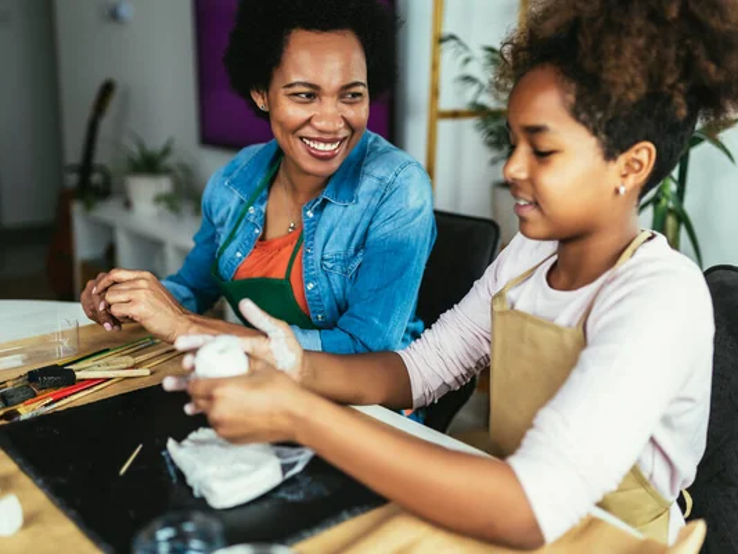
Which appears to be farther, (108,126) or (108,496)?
(108,126)

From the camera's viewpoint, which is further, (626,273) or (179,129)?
(179,129)

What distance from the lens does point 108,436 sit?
1.08 meters

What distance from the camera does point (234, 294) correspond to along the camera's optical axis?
1694 mm

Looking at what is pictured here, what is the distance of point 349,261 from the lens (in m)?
1.59

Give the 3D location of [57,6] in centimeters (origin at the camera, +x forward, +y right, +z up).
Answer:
(528, -207, 180)

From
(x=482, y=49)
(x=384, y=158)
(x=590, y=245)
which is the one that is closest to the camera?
(x=590, y=245)

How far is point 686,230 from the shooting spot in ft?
6.96

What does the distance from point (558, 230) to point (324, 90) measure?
0.68 metres

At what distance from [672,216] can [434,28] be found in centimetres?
91

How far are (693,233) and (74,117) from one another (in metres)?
4.46

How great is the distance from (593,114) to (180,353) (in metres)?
0.82

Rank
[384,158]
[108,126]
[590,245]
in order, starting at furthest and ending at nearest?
1. [108,126]
2. [384,158]
3. [590,245]

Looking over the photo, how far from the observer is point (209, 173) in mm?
3907

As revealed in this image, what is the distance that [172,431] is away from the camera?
1.09m

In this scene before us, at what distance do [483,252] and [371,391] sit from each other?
0.52 m

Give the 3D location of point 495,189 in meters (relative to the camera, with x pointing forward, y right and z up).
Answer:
(2.39, 0.38, 0.26)

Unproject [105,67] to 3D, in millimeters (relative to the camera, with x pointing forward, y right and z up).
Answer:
(4760, -1576, 1256)

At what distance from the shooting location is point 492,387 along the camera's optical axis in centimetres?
120

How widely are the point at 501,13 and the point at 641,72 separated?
65.7 inches

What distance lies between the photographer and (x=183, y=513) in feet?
2.69

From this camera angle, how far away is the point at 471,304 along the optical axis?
1.31 metres

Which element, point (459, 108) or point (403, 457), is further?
point (459, 108)
